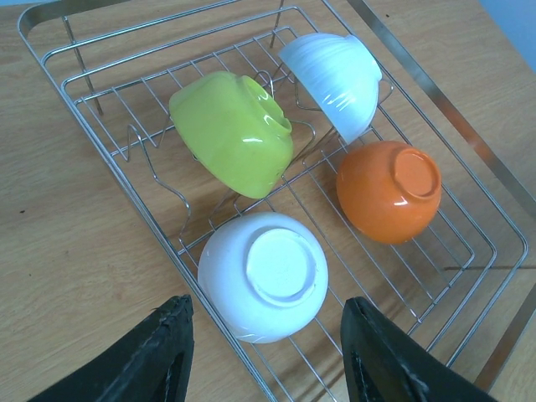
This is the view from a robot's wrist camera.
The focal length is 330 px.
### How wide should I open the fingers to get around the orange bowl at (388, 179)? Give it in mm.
around 101 mm

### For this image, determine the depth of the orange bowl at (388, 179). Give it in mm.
around 312 mm

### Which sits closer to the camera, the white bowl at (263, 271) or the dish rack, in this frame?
the white bowl

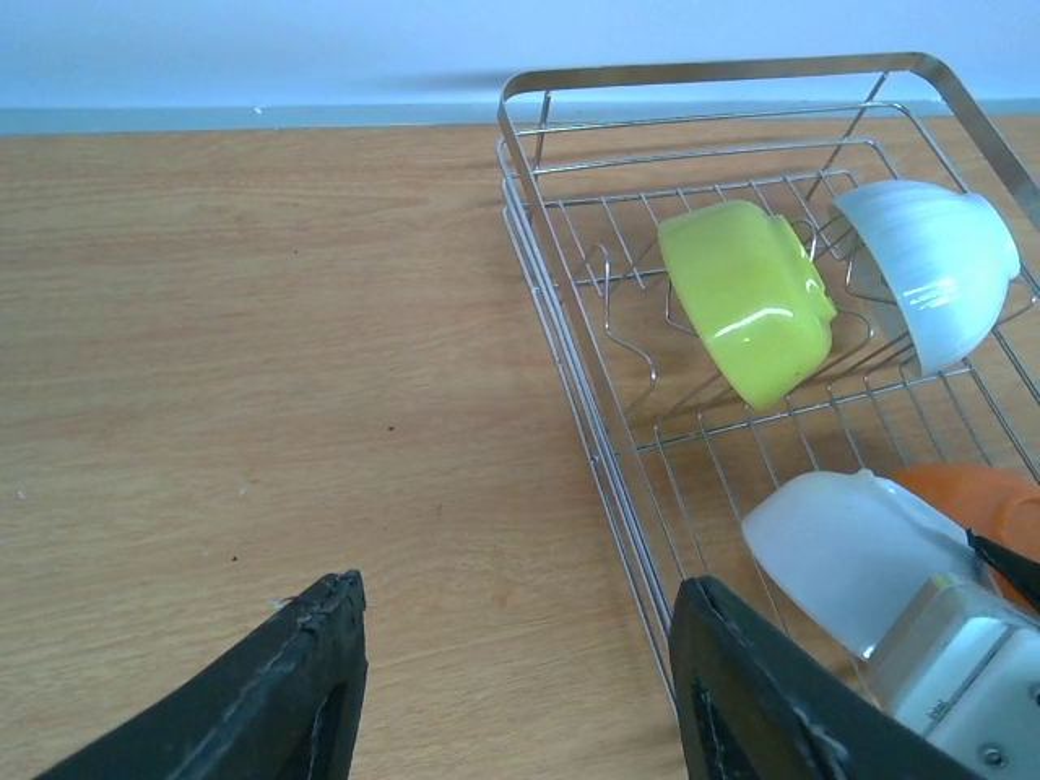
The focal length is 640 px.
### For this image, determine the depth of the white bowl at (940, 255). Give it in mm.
around 322 mm

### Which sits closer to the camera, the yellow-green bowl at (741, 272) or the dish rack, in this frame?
the yellow-green bowl

